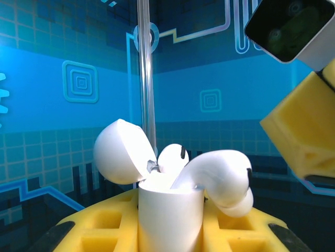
Measure how far the point at [177, 102] and the point at [88, 146] are from each other. Use mm. Tell me briefly.
Roughly 346 mm.
Straight-line distance, the point at [229, 78] to the point at [43, 56] (mm)? Tell me briefly.
531 mm or so.
How far is the point at [229, 78] from where the picture was taken (mm)? Tell me briefly.
It's 651 mm away.
what is distance of the point at [17, 202] to the camera
Use mm. Tell me briefly.
Maybe 453 mm.
The point at [177, 102] and the point at [43, 56]: which is further from the camera? Tell me briefly.
The point at [177, 102], it's more distant.
Is the point at [88, 146] less than 400 mm away from where the picture was taken? (yes/no)
no
Estimate the true distance between the point at [235, 64] and the point at [17, 202]. Use mm. Tell me briefly.
roughly 685 mm
